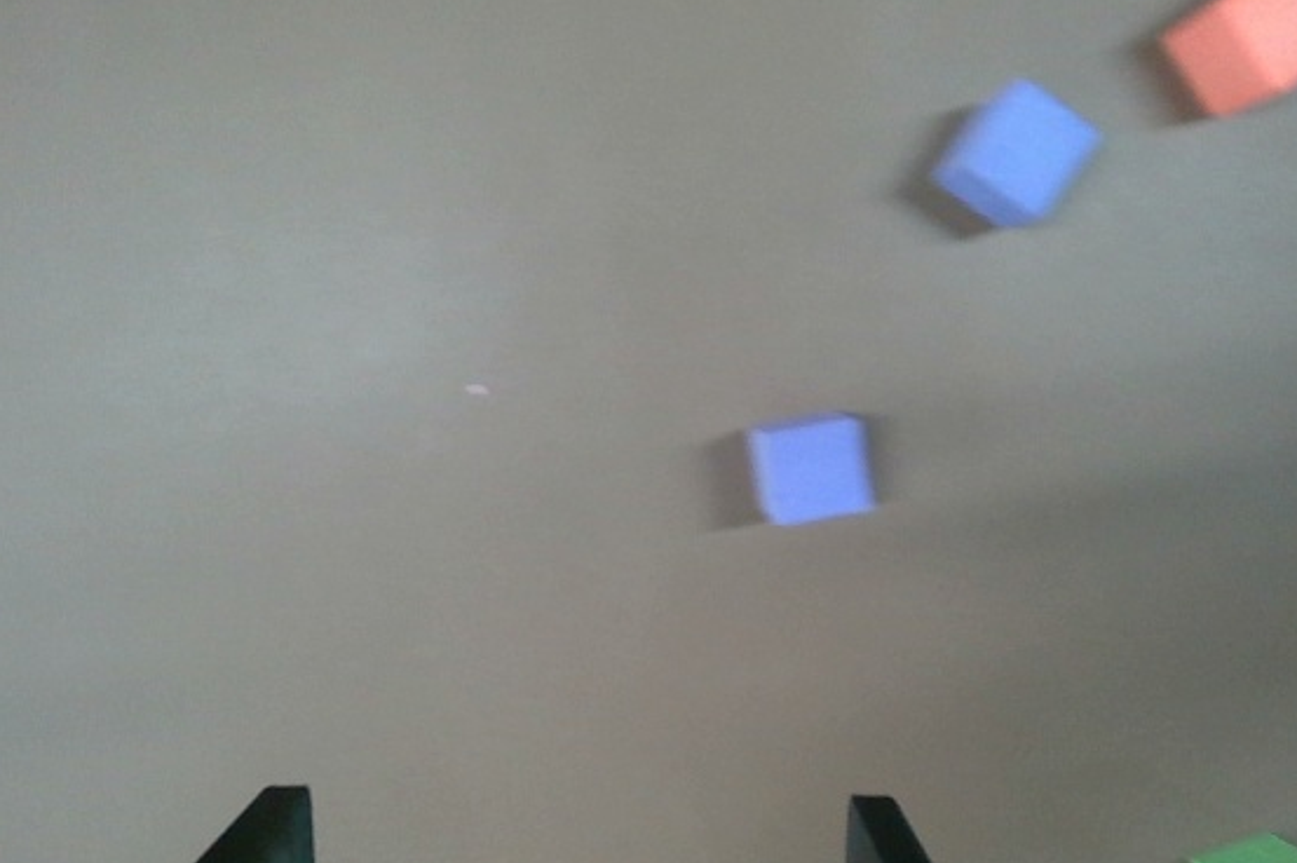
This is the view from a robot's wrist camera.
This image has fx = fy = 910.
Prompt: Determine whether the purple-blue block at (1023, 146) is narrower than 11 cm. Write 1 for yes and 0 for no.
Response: 1

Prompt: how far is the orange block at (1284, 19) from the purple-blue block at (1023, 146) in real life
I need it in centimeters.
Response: 16.6 cm

